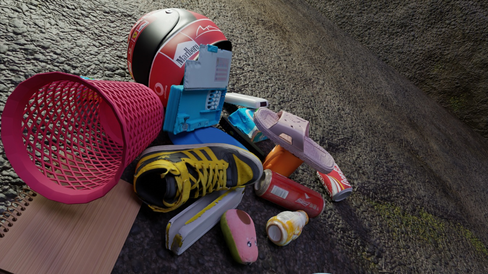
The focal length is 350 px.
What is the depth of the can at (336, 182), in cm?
97.7
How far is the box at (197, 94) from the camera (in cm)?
74.6
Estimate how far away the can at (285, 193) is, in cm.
82.6
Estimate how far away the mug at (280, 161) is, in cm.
87.5
